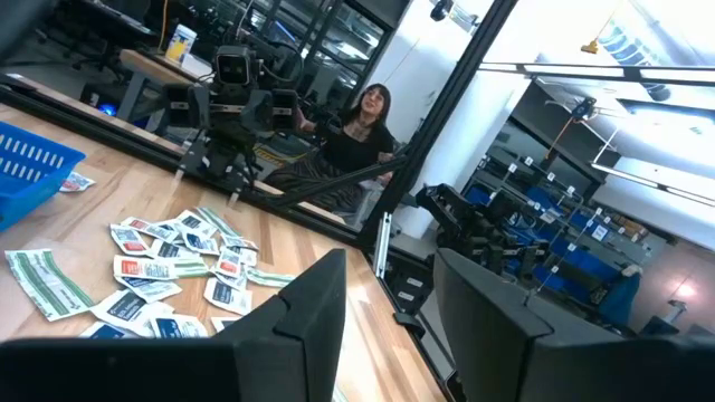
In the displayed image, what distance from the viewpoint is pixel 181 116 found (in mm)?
527

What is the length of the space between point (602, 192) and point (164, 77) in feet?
15.199

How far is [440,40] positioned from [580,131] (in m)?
1.962

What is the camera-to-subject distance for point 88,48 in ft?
11.783

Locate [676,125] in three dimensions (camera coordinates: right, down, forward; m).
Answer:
(2.953, -0.738, 3.340)

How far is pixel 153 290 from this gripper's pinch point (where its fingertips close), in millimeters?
350

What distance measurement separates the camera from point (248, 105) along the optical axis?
51.5cm

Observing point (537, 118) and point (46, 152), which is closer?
point (46, 152)

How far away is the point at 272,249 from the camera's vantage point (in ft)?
1.971

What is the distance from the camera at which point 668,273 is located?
3696 millimetres

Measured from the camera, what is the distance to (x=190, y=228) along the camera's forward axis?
0.519 m

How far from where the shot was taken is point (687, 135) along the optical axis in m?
3.441

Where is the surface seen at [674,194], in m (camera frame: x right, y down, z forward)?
(3.336, -0.104, 3.800)

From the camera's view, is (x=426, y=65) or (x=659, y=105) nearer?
(x=659, y=105)

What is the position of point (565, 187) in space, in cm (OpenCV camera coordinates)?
(245.1, -21.0, 428.2)

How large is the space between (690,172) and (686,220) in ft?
1.746

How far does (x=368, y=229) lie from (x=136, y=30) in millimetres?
3453

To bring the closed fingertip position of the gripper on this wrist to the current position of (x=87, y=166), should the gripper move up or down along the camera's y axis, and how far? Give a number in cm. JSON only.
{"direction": "up", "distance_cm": 7.5}

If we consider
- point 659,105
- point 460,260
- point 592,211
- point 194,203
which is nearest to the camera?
point 460,260

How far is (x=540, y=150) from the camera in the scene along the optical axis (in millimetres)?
4228

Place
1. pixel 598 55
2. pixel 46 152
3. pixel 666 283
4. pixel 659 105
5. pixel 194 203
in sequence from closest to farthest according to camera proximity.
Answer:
pixel 46 152 < pixel 194 203 < pixel 598 55 < pixel 659 105 < pixel 666 283

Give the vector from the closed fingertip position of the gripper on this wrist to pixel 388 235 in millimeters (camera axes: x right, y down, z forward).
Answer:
(51, 47, 680)

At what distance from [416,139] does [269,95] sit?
35.0 cm

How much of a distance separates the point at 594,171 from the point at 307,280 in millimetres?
5071

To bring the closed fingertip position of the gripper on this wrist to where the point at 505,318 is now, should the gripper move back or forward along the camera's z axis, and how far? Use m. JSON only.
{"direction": "back", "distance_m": 0.043}

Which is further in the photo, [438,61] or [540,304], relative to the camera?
[438,61]

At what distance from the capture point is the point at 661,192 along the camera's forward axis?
387.8cm
